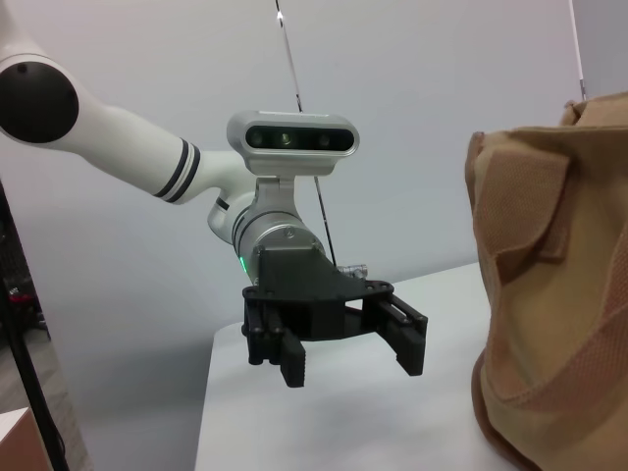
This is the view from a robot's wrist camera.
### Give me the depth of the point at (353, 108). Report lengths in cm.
83.7

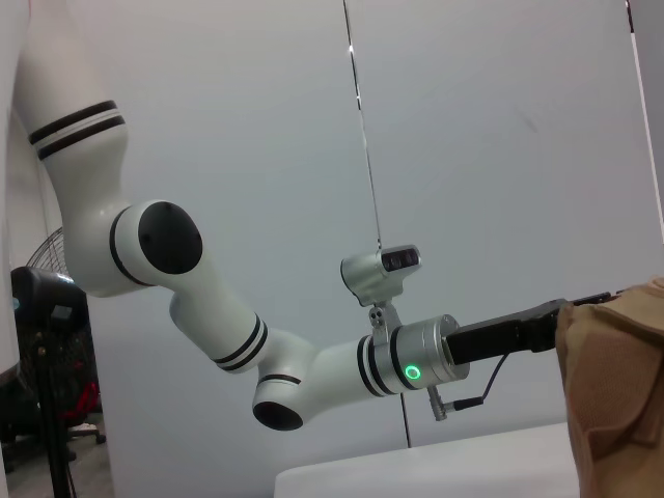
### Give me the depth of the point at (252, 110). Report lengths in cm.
87.8

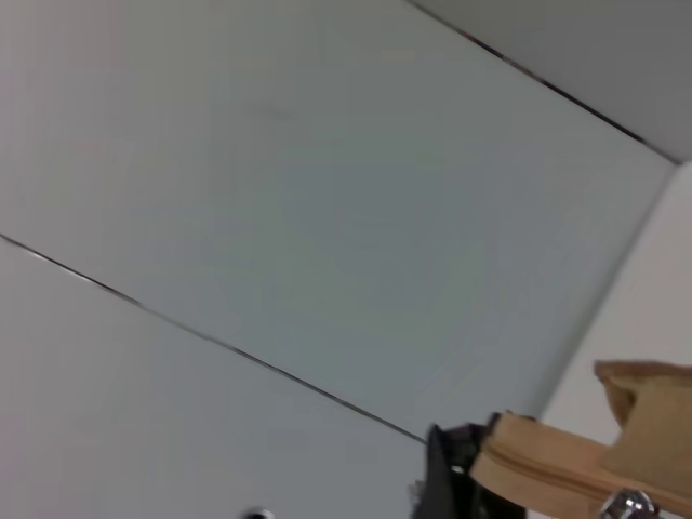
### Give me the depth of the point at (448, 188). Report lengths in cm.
70.0

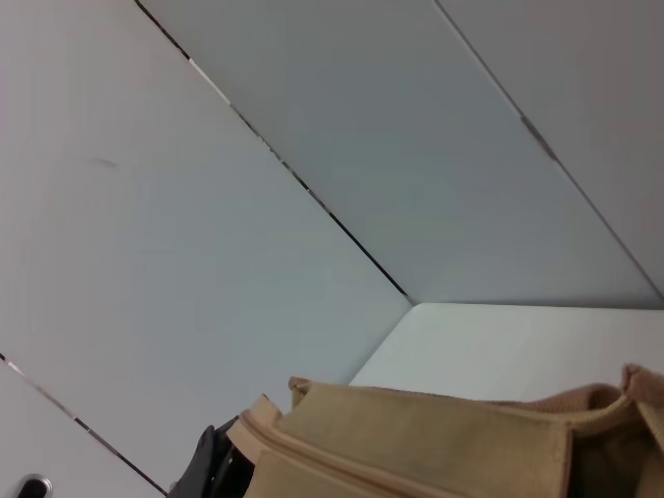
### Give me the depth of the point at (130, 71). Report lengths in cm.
76.7

